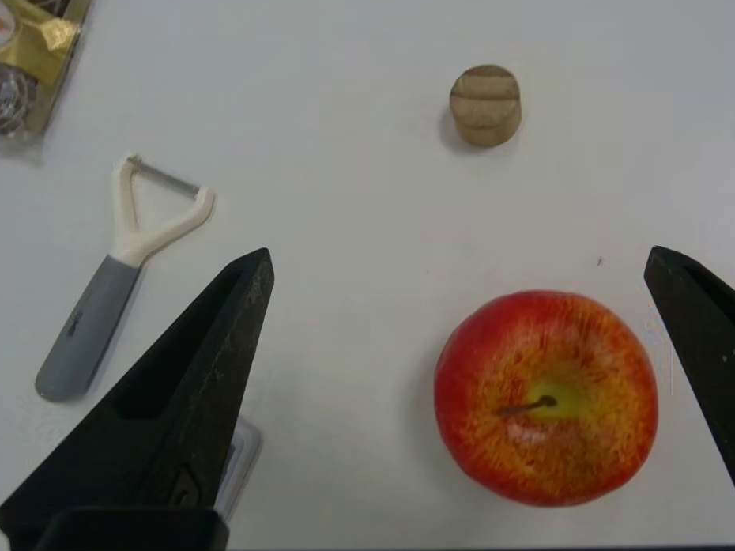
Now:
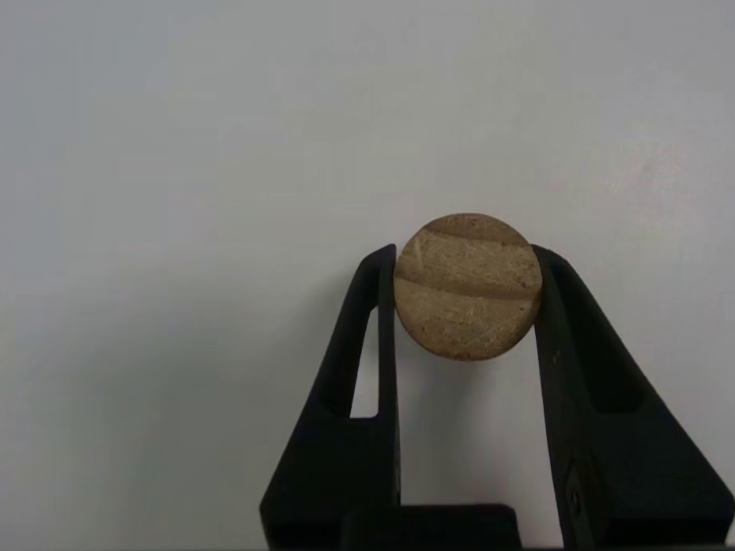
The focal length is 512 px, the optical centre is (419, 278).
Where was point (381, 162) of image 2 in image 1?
[431, 93]
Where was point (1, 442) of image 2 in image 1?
[223, 260]
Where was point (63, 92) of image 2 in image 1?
[263, 73]
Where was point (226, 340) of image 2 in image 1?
[342, 198]
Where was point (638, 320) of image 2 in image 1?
[588, 173]
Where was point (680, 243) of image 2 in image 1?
[616, 124]
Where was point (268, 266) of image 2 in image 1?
[366, 156]
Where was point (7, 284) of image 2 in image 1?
[230, 176]
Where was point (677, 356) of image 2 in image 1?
[615, 194]
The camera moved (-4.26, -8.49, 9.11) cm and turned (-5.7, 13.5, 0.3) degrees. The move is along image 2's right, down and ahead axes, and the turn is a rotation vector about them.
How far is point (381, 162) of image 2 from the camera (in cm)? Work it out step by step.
In image 1: (431, 93)
Lens distortion: small
Corrected for the turn = (431, 93) rotated by (5.7, -13.5, -0.3) degrees = (305, 28)
Disparity in y = 28 - 162 = -134 px
Pixels from centre = 28 - 278 = -250 px
Depth = (focal length * move down - pixels from centre * move ahead) / disparity = (512 * (-8.49) - (-250) * 9.11) / (-134) = (-4346.88 - (-2277.5)) / (-134) = -2069.38 / (-134) = 15.4 cm
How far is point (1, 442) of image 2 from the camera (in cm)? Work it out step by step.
In image 1: (223, 260)
Lens distortion: small
Corrected for the turn = (223, 260) rotated by (5.7, -13.5, -0.3) degrees = (65, 204)
Disparity in y = 204 - 442 = -238 px
Pixels from centre = 204 - 278 = -74 px
Depth = (focal length * move down - pixels from centre * move ahead) / disparity = (512 * (-8.49) - (-74) * 9.11) / (-238) = (-4346.88 - (-674.14)) / (-238) = -3672.74 / (-238) = 15.4 cm
